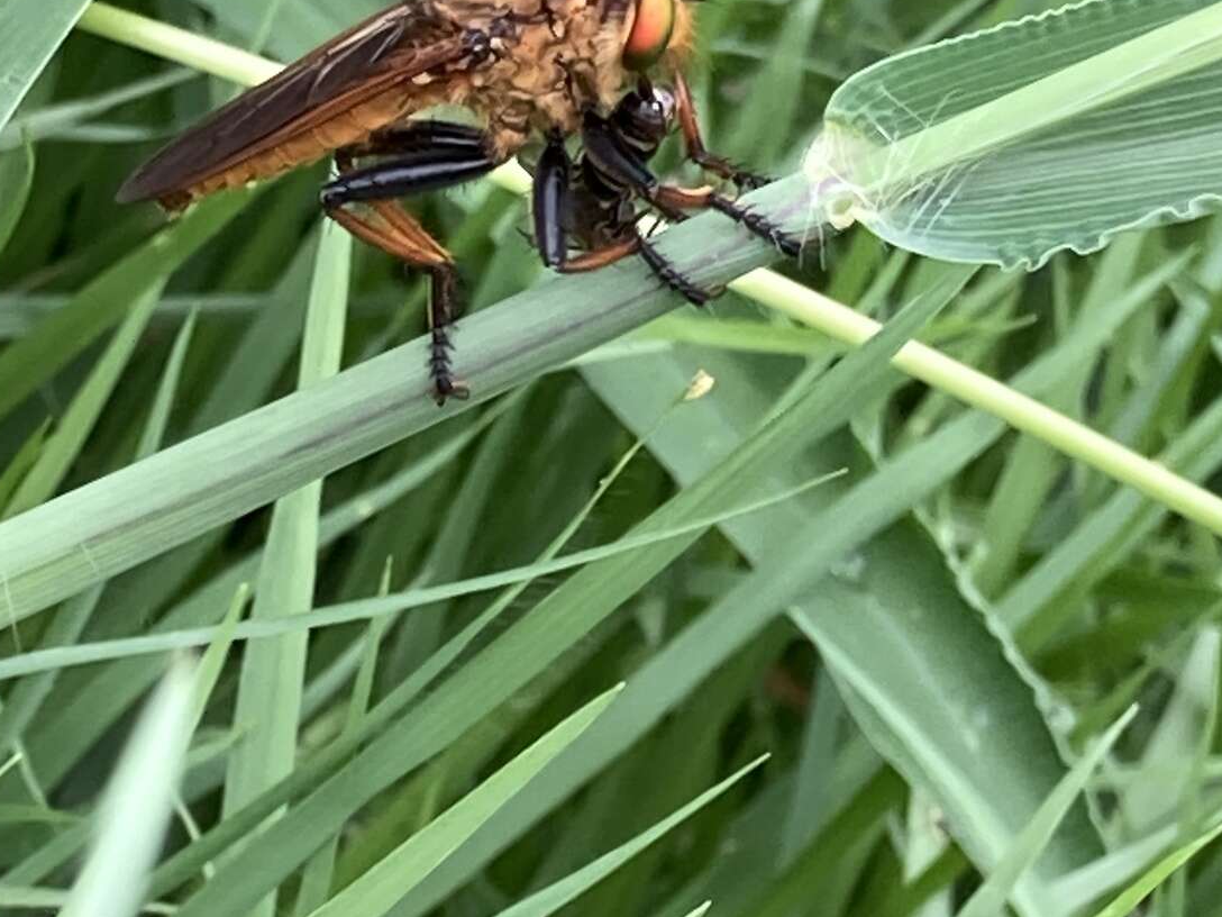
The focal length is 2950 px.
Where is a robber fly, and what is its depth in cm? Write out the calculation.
Location: (514, 102)
Edge pixels: (122, 185), (689, 93)
Apparent span = sqrt((689 - 122)^2 + (185 - 93)^2) = 574 px
Actual span ≈ 2.6 cm
Depth = focal length * actual span / apparent span = 2950 * 2.6 / 574 = 13.4 cm
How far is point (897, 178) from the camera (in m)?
0.097
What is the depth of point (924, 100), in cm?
9.8
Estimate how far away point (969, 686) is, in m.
0.120
